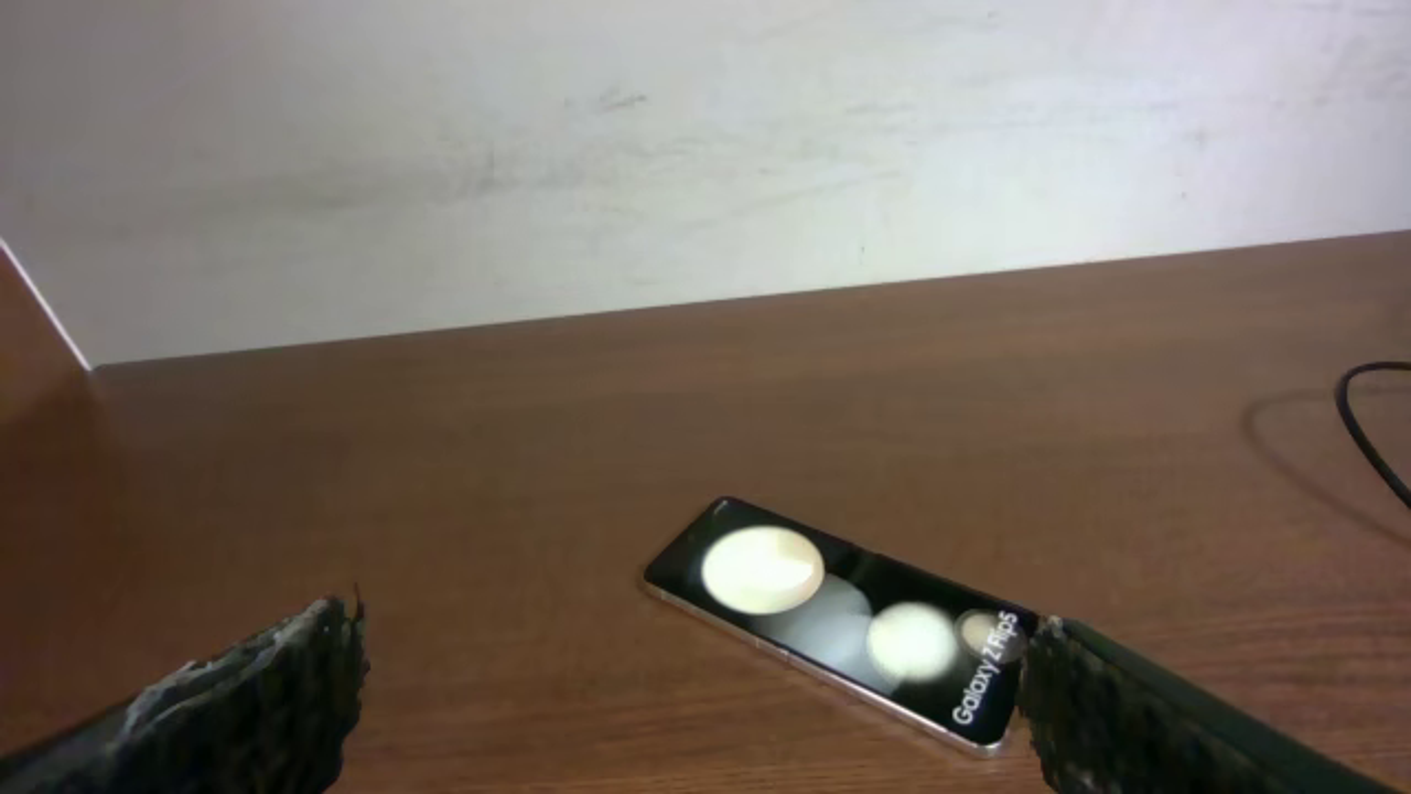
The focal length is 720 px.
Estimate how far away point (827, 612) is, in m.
0.313
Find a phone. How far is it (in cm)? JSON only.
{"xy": [913, 640], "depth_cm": 29.4}
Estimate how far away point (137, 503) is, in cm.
44.6
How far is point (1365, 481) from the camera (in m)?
0.348
